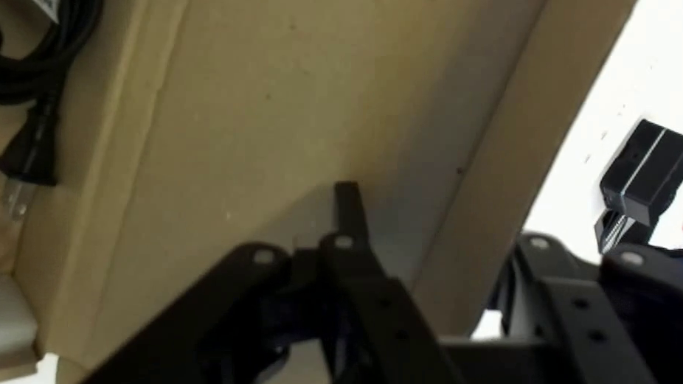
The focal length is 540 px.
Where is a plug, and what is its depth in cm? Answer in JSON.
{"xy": [23, 162], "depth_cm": 20.5}
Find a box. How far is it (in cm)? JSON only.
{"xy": [354, 35], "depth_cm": 15.5}
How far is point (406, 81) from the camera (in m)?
0.155
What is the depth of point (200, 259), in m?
0.182
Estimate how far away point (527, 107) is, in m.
0.140
